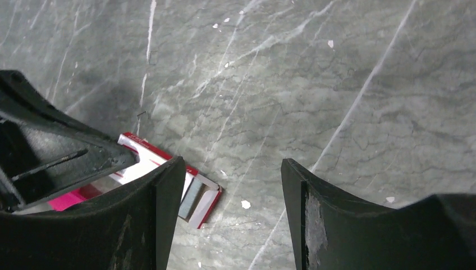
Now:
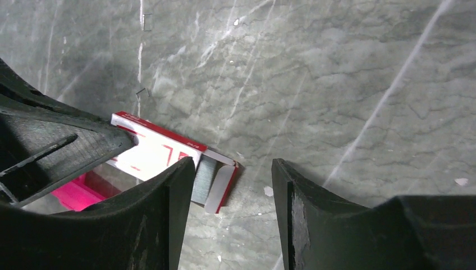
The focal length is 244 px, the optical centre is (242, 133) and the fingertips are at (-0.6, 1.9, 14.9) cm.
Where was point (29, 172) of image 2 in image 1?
[37, 179]
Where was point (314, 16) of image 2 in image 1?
[286, 66]
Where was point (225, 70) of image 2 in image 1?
[215, 101]
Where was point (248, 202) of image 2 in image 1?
[227, 214]
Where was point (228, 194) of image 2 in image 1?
[211, 206]
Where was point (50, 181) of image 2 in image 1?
[54, 188]
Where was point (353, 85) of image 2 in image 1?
[314, 121]
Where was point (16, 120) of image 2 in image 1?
[33, 131]
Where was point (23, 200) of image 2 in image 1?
[30, 203]
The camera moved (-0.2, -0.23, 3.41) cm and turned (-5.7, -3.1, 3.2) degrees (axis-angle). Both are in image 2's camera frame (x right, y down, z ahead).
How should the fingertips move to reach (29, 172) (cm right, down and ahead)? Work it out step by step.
In image 1: (37, 179)
Lens distortion: small
Corrected for the turn = (37, 179) rotated by (5.7, 3.1, -3.2) degrees = (63, 163)
Parallax in x = 63 - 29 = 34 px
Pixels from centre = 63 - 242 = -179 px
Depth = (focal length * move right - pixels from centre * move ahead) / parallax = (244 * (-0.2) - (-179) * 3.41) / 34 = (-48.8 - (-610.39)) / 34 = 561.59 / 34 = 16.5 cm
Right of the camera ≈ -14.6 cm
Down from the camera ≈ 2.7 cm
From the fingertips = (right, down, depth) - fingertips = (-14.6, 2.7, 16.5) - (-0.6, 1.9, 14.9) = (-14.0, 0.8, 1.6) cm
Between the fingers? no
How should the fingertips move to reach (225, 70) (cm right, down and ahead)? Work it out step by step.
In image 1: (215, 101)
Lens distortion: small
Corrected for the turn = (215, 101) rotated by (5.7, 3.1, -3.2) degrees = (225, 77)
Parallax in y = 77 - 70 = 7 px, too small to triangulate
Depth ≈ 16.2 cm
Right of the camera = (x - centre x) * depth / focal length = (225 - 242) * 16.2 / 244 = -1.1 cm
Down from the camera = (y - centre y) * depth / focal length = (70 - 133) * 16.2 / 244 = -4.2 cm
From the fingertips = (right, down, depth) - fingertips = (-1.1, -4.2, 16.2) - (-0.6, 1.9, 14.9) = (-0.5, -6.1, 1.3) cm
Between the fingers? no
